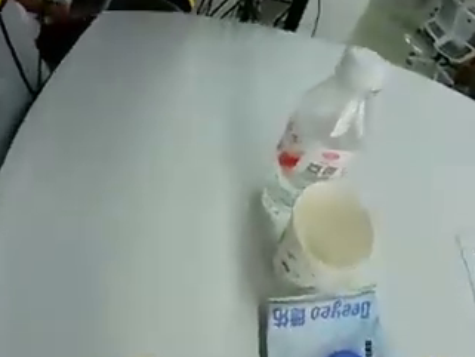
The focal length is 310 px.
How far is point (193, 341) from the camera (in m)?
0.225
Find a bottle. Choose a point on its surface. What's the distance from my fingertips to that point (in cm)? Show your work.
Where the fingertips would meet: at (310, 353), depth ≈ 12.8 cm
Bottle: at (324, 132), depth ≈ 20.9 cm
Forward = object depth − fingertip depth = 20.9 − 12.8 = 8.1 cm
Right of the fingertips ≈ 1.6 cm
Down from the fingertips ≈ -12.0 cm
Total distance = √(forward² + right² + down²) = √(8.1² + 1.6² + (-12.0)²) = 14.6 cm
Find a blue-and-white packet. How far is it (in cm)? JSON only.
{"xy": [351, 314], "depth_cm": 26.3}
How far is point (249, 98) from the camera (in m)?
0.391
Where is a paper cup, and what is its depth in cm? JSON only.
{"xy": [324, 248], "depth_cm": 21.3}
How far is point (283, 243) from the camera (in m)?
0.245
